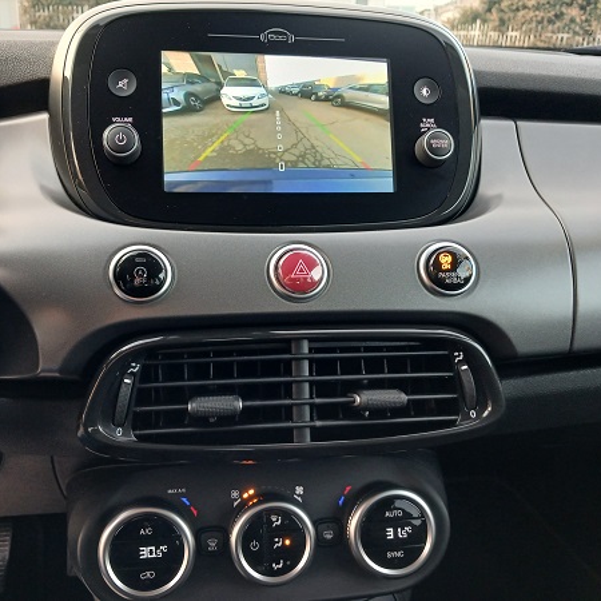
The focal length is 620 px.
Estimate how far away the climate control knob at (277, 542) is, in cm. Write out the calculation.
Opposite edges: (229, 542), (315, 542)
Real span ≈ 6.1 cm
Span in the image = 315 - 229 = 86 px
Depth = focal length × real span / span in the image = 620 × 6.1 / 86 = 44.0 cm
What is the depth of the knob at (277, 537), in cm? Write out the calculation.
Opposite edges: (229, 541), (314, 541)
Real span ≈ 6.1 cm
Span in the image = 314 - 229 = 85 px
Depth = focal length × real span / span in the image = 620 × 6.1 / 85 = 44.5 cm
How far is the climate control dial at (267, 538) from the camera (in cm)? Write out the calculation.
Opposite edges: (229, 542), (314, 542)
Real span ≈ 6.1 cm
Span in the image = 314 - 229 = 85 px
Depth = focal length × real span / span in the image = 620 × 6.1 / 85 = 44.5 cm
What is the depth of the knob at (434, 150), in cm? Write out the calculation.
Opposite edges: (414, 148), (455, 148)
Real span ≈ 2.7 cm
Span in the image = 455 - 414 = 41 px
Depth = focal length × real span / span in the image = 620 × 2.7 / 41 = 40.8 cm
